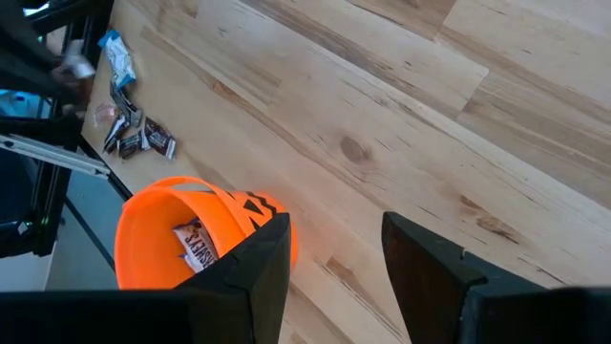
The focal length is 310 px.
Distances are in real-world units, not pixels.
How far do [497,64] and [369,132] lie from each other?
0.355 ft

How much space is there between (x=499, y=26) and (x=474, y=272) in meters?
0.229

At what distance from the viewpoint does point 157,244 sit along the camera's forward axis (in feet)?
1.014

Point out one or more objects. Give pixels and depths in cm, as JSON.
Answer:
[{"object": "loose candy", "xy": [133, 120], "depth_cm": 44.6}, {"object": "orange basket", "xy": [153, 225], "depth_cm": 29.9}]

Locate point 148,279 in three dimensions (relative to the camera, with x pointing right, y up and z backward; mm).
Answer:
(-159, -104, -300)

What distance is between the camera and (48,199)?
0.581 meters

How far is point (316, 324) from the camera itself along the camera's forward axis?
1.049ft

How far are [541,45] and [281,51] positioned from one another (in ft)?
0.726

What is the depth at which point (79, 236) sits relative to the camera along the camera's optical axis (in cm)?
232.2

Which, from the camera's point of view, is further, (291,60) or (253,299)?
(291,60)

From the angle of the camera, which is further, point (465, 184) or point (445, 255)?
point (465, 184)

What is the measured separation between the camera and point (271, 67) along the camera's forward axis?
0.325 metres

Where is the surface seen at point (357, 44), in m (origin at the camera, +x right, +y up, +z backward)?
(0.042, 0.115, -0.278)

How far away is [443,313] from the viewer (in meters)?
0.067

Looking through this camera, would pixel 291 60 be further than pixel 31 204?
No

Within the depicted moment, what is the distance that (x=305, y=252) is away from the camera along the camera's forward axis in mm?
320

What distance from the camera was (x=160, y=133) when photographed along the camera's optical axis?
0.414 m

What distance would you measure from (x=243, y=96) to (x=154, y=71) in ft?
0.553
